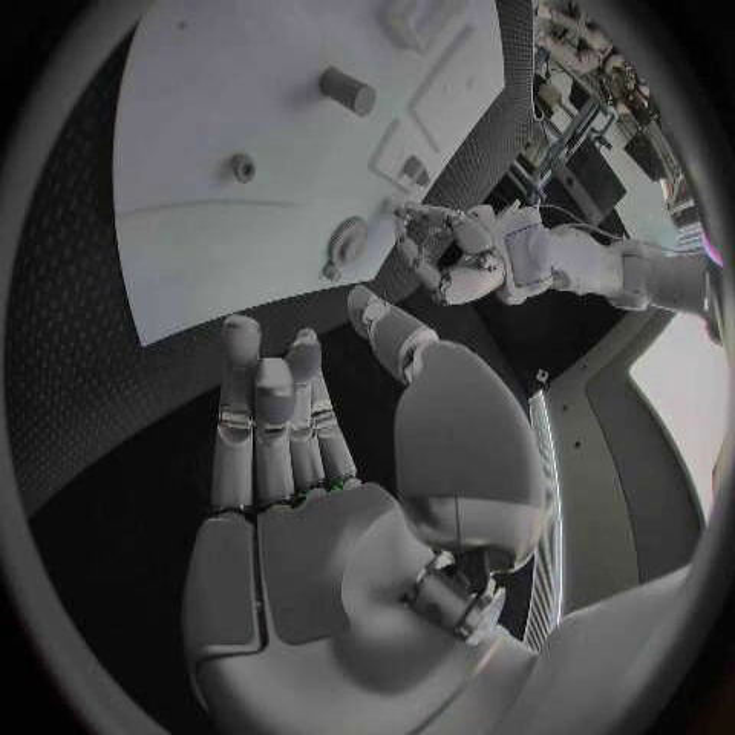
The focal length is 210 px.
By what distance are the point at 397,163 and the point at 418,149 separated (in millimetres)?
36

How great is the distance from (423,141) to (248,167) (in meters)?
0.213

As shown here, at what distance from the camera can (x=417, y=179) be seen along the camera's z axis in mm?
226

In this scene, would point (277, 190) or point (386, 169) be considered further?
point (386, 169)

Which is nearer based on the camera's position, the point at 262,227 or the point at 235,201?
the point at 235,201

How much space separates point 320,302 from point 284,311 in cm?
7.4

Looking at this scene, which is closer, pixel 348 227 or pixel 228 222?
pixel 228 222

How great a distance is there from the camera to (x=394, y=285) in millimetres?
533

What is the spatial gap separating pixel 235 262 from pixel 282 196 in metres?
0.063

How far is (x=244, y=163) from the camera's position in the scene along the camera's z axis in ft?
0.276

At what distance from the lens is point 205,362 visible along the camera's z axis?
0.722 ft

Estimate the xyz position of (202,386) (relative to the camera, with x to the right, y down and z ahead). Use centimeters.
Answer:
(-22.6, 2.3, 24.0)

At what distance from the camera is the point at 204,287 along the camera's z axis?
14.5 cm

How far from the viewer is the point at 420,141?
185 mm

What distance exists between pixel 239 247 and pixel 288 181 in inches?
2.41

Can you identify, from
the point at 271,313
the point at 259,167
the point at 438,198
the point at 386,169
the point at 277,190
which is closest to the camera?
the point at 259,167

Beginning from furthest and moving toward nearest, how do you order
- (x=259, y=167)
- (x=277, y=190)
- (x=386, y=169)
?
(x=386, y=169) → (x=277, y=190) → (x=259, y=167)

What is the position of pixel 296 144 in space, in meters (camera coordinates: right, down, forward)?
(-0.047, -0.127, 0.110)

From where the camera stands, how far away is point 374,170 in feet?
0.616

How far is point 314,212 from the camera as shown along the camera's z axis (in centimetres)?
18.2

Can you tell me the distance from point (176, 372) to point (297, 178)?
0.219 meters

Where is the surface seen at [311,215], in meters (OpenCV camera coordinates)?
(-0.051, -0.122, 0.182)

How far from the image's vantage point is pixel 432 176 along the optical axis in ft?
0.852
